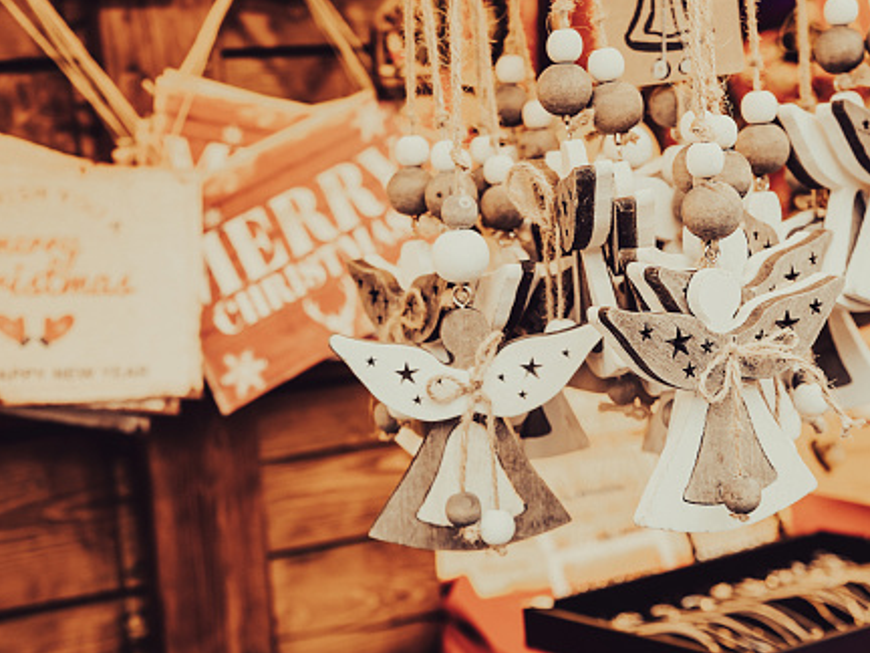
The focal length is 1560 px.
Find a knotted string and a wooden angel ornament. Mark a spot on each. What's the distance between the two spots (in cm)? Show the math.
Knotted string: at (472, 402), depth ≈ 58.6 cm
Wooden angel ornament: at (468, 430), depth ≈ 58.6 cm
Difference in the image plane ≈ 1.1 cm
Depth difference = 58.6 − 58.6 = 0.0 cm
Total distance = √(difference in the image plane² + depth difference²) = √(1.1² + 0.0²) = 1.1 cm
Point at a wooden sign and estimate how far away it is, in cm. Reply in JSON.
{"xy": [295, 246], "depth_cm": 85.3}
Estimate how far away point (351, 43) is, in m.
0.89
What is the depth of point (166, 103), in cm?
83.4
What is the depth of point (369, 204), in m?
0.86
